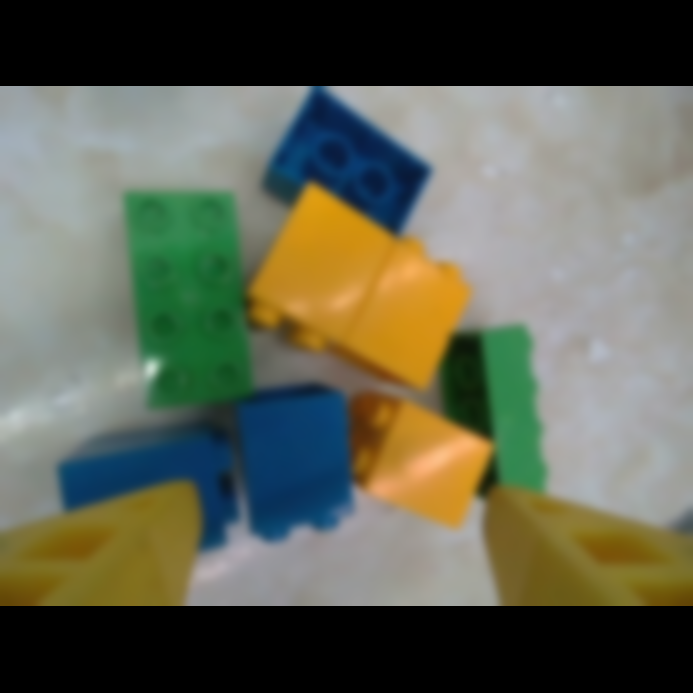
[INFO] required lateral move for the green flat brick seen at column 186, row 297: Left.
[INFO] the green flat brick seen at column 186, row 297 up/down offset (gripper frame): Up: 1.2in.
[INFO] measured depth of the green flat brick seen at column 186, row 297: 4.9in.
